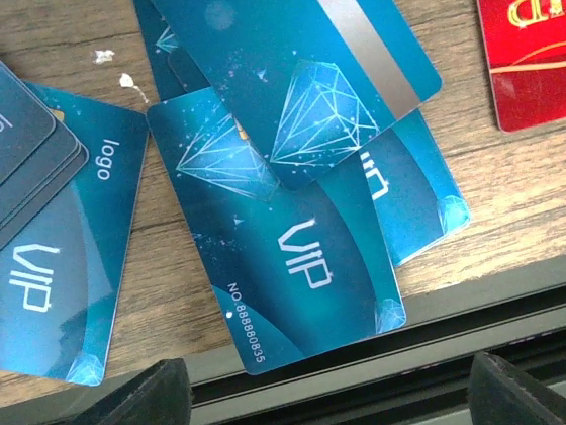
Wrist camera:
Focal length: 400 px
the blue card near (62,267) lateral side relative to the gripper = left
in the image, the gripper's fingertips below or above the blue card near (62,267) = below
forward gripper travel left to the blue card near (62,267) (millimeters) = 29
